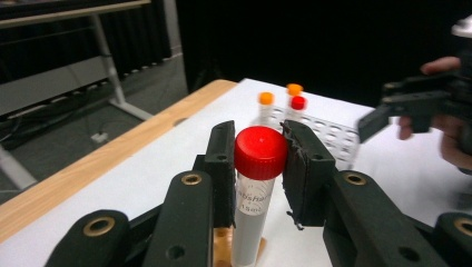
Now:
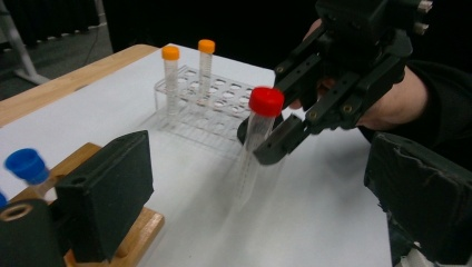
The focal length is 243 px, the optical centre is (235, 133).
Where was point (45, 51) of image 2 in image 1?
[130, 82]
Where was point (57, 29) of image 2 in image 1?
[139, 63]
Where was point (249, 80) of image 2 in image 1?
[325, 113]
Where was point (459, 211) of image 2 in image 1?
on the gripper
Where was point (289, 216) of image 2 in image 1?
hidden
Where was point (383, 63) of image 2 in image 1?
out of view
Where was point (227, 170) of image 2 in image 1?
hidden
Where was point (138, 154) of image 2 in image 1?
on the gripper
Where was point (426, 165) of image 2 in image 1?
on the gripper
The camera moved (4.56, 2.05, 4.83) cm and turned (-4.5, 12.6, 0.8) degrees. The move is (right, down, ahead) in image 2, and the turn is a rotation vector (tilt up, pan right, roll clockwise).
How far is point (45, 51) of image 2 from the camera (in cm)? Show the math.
Same point in image 1: (130, 82)
Lens distortion: small
Without the rotation = (130, 82) rotated by (4.5, -12.6, -0.8) degrees = (54, 55)
Parallax in x = 54 - 45 = 9 px, too small to triangulate
Estimated depth ~ 182.4 cm
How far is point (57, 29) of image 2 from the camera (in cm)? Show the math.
Same point in image 1: (139, 63)
Lens distortion: small
Without the rotation = (139, 63) rotated by (4.5, -12.6, -0.8) degrees = (65, 33)
Parallax in x = 65 - 57 = 8 px, too small to triangulate
Estimated depth ~ 197.1 cm
